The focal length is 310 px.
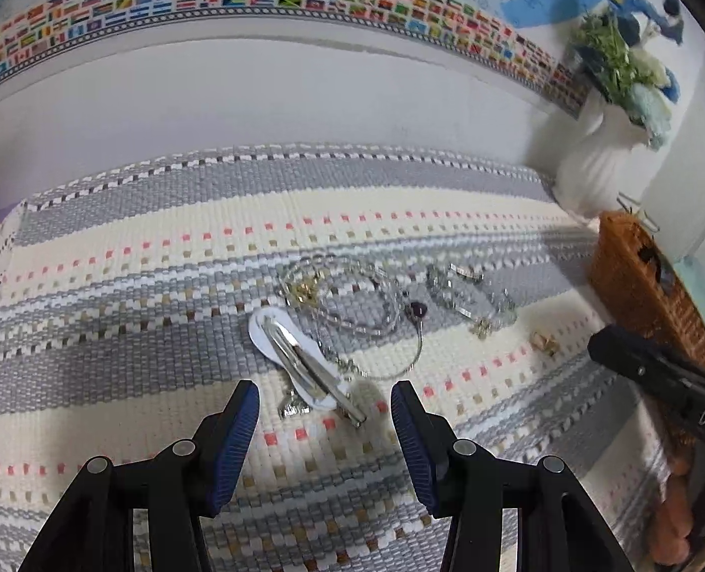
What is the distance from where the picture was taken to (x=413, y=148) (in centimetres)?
27.9

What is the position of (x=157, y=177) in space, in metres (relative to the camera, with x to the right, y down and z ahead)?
(-0.137, -0.080, 0.181)

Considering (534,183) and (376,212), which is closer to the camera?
(376,212)

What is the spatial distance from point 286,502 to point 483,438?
9.6 cm

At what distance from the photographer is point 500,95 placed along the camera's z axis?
275mm

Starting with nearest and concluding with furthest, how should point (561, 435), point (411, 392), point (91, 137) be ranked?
point (411, 392), point (561, 435), point (91, 137)

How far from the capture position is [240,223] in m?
0.179

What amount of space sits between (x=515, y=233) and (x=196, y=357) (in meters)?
0.269

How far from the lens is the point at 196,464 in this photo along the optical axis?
0.210 ft

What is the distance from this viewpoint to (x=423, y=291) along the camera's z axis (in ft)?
0.596

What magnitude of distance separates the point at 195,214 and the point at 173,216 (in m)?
0.015

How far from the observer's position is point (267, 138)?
0.245 m

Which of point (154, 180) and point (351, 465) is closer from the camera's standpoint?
point (351, 465)

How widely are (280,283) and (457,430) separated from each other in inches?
4.59

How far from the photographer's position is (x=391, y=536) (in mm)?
94

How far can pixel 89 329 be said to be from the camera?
11.5 cm

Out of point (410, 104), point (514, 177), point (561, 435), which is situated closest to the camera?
point (561, 435)

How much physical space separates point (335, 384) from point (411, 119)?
0.265m

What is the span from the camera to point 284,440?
11.2cm

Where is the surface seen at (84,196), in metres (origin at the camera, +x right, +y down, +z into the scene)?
(-0.193, -0.071, 0.158)

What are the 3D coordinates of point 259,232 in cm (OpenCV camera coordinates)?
(-5.6, -3.3, 17.9)

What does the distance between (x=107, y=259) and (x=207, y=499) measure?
0.504ft

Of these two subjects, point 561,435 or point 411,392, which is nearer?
point 411,392
